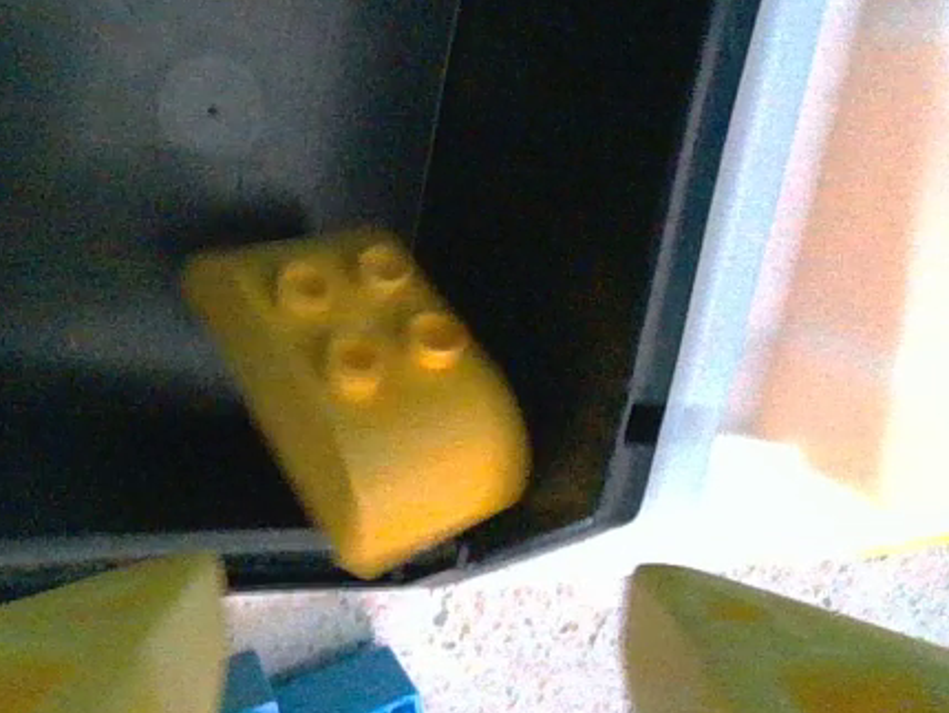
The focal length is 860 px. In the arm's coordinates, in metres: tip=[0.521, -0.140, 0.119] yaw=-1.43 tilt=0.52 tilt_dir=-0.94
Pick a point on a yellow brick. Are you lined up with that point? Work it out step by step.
Yellow brick: pixel (369, 400)
Spot straight below the gripper: (271, 423)
Error right in the picture: about 0.013 m
Error up in the picture: about 0.005 m
Picture right, in the arm's axes = (cos(yaw), sin(yaw)) = (cos(-1.43), sin(-1.43)) = (0.140, -0.990)
Picture up, in the arm's axes = (-sin(yaw), cos(yaw)) = (0.990, 0.140)
Move = error right * picture right + error up * picture up = 0.013 * (0.140, -0.990) + 0.005 * (0.990, 0.140) = (0.007, -0.012) m
New position = tip + move = (0.521, -0.140) + (0.007, -0.012) = (0.528, -0.152) m
Length of the move = sqrt(0.007^2 + (-0.012)^2) = 0.014 m
Lined up (within 0.02 m)? 0.014 < 0.02, so yes
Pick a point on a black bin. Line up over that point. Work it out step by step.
Black bin: pixel (104, 25)
Spot straight below the gripper: (271, 423)
Error right in the picture: about -0.016 m
Error up in the picture: about 0.066 m
Picture right, in the arm's axes = (cos(yaw), sin(yaw)) = (cos(-1.43), sin(-1.43)) = (0.140, -0.990)
Picture up, in the arm's axes = (-sin(yaw), cos(yaw)) = (0.990, 0.140)
Move = error right * picture right + error up * picture up = -0.016 * (0.140, -0.990) + 0.066 * (0.990, 0.140) = (0.063, 0.025) m
New position = tip + move = (0.521, -0.140) + (0.063, 0.025) = (0.584, -0.115) m
Length of the move = sqrt(0.063^2 + 0.025^2) = 0.068 m
Lined up already (within 0.02 m)? 0.068 >= 0.02, so no
